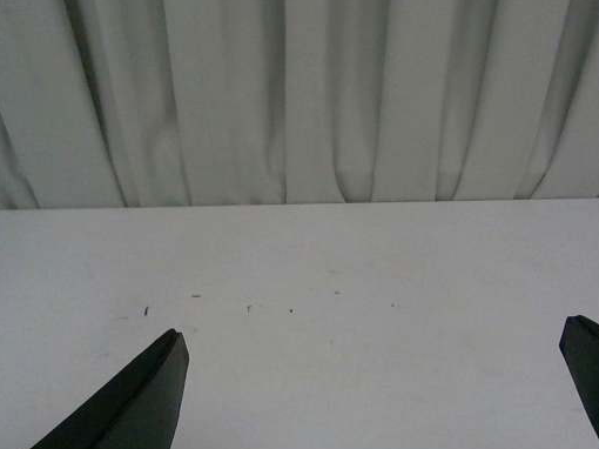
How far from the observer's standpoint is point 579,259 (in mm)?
563

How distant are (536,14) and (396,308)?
0.363 metres

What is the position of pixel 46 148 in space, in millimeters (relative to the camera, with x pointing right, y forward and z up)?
(-329, 616, 99)

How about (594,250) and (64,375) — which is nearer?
(64,375)

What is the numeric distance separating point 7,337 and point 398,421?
38.6 centimetres

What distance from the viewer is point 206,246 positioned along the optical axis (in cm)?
61.0

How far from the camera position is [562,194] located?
66.0cm

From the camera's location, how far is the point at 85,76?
57.9 cm

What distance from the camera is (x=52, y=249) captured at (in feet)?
2.023

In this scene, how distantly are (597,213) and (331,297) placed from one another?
0.437m

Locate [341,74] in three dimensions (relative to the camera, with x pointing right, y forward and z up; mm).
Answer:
(51, 569, 183)

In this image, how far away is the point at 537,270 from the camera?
1.797 ft

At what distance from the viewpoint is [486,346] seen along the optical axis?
0.441 meters

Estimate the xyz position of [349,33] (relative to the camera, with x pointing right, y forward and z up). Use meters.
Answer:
(0.058, 0.543, 0.223)

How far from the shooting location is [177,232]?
64.1 centimetres

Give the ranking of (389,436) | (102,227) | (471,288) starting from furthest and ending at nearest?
1. (102,227)
2. (471,288)
3. (389,436)

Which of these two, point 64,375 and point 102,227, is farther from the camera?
point 102,227

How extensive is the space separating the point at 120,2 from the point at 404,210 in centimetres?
44.7

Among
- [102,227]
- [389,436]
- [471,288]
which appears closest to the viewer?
[389,436]

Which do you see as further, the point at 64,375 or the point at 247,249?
the point at 247,249

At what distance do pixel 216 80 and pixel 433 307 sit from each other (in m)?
0.362

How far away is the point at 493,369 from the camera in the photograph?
1.361 feet

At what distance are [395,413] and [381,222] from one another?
0.319 metres
